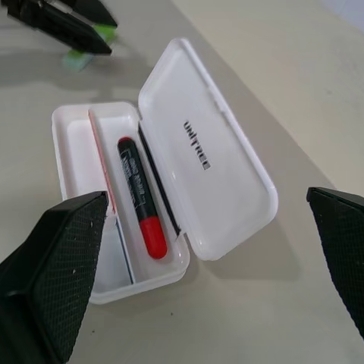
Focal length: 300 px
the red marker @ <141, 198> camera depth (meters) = 0.251
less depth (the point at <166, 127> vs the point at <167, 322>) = point at <167, 322>
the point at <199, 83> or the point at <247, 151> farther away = point at <199, 83>
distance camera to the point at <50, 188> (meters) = 0.265
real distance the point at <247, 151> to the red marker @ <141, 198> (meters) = 0.099
